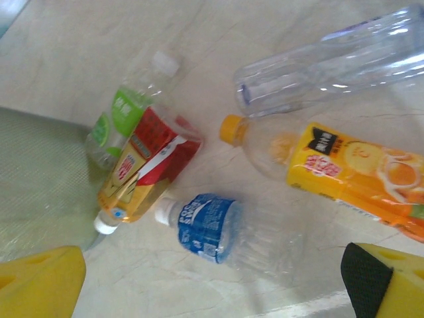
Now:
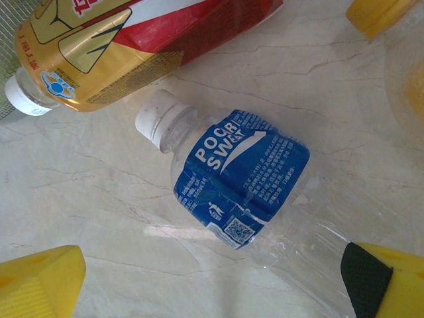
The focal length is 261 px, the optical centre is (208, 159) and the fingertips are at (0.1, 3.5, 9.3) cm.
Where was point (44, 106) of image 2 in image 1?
[114, 226]
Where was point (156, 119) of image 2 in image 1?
[163, 212]
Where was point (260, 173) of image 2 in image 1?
[207, 218]
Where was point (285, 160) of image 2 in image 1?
[217, 209]
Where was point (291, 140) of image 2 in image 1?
[222, 199]
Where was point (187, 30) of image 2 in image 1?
[164, 170]
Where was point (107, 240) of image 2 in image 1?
[164, 301]
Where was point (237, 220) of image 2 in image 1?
[207, 244]
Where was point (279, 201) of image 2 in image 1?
[219, 228]
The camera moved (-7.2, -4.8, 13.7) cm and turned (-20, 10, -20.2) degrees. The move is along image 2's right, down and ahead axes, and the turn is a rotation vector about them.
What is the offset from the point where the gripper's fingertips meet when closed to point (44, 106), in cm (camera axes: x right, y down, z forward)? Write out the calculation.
Same point in image 1: (114, 226)
Lens distortion: small, but there's too little parallax to triangulate reliably
Depth ≈ 17.7 cm
Right of the camera ≈ -11.3 cm
Down from the camera ≈ -3.7 cm
Offset = (right, down, depth) - fingertips = (-11.3, -3.7, 17.7) - (0.1, 3.5, 9.3) = (-11.4, -7.2, 8.4) cm
If I closed now, would that point be between the fingertips? no
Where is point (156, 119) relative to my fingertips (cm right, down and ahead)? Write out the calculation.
Same point in image 1: (163, 212)
Lens distortion: small
Corrected for the turn = (163, 212) rotated by (20, -10, 20.2) degrees = (114, 94)
Shift in x = 114 - 156 = -42 px
Pixels from centre = 114 - 208 = -94 px
Depth = (focal length × move right - pixels from centre × move ahead) / shift = (261 × (-7.2) - (-94) × 13.7) / (-42) = (-1879.2 - (-1287.8)) / (-42) = -591.4 / (-42) = 14.1 cm
Right of the camera = (x - centre x) × depth / focal length = (156 - 208) × 14.1 / 261 = -2.8 cm
Down from the camera = (y - centre y) × depth / focal length = (119 - 159) × 14.1 / 261 = -2.2 cm
Offset = (right, down, depth) - fingertips = (-2.8, -2.2, 14.1) - (0.1, 3.5, 9.3) = (-2.9, -5.7, 4.8) cm
If I closed now, would that point be between the fingertips? no
